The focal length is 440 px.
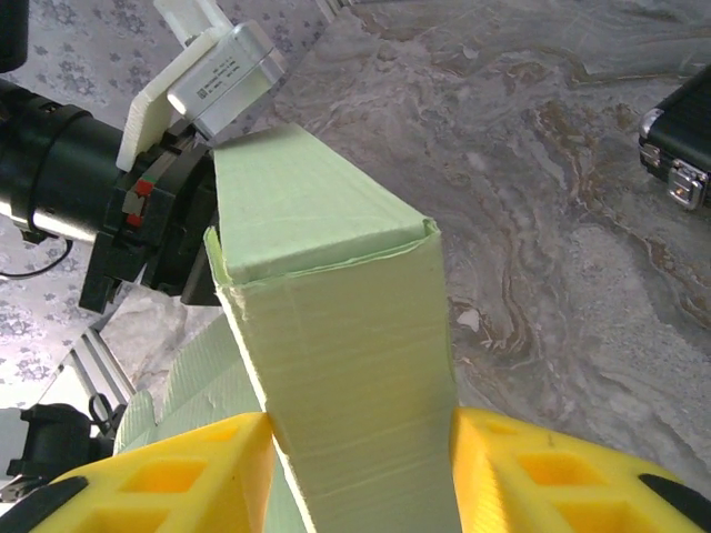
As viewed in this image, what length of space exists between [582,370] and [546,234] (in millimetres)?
123

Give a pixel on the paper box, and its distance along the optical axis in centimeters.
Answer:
(346, 334), 8.3 centimeters

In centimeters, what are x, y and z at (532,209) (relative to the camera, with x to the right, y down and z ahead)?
(16.3, -5.4, 40.2)

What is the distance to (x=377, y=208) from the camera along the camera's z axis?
8.9cm

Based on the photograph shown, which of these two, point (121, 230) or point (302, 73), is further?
point (302, 73)

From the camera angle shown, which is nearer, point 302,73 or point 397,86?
point 397,86

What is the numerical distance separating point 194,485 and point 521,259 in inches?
14.42

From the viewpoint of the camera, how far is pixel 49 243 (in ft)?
2.088

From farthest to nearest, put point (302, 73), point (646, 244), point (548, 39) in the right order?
point (302, 73) → point (548, 39) → point (646, 244)

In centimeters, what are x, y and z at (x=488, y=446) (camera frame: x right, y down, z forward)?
(2.2, 3.0, 7.2)

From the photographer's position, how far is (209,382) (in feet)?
0.808

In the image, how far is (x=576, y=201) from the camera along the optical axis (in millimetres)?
383

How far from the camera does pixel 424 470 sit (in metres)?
0.102

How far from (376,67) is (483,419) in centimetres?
64.4

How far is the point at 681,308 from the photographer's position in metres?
0.306

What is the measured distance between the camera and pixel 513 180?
0.426m

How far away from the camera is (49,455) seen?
1.294 ft

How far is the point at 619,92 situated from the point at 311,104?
1.408 ft
